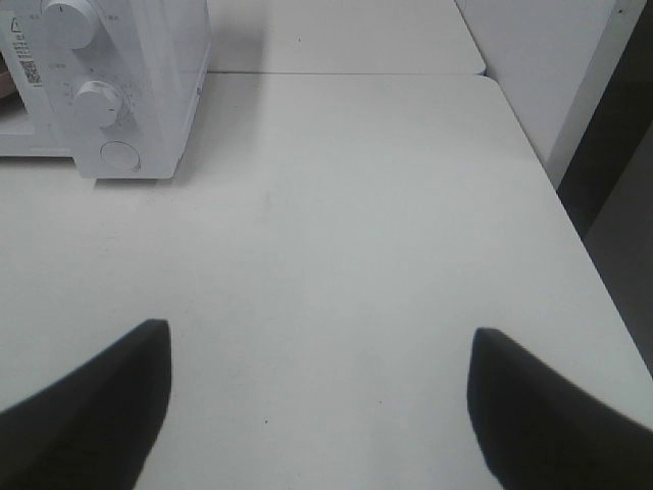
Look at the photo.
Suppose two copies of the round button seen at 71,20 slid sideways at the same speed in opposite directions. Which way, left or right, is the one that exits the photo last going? right
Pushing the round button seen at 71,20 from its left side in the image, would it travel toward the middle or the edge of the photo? the middle
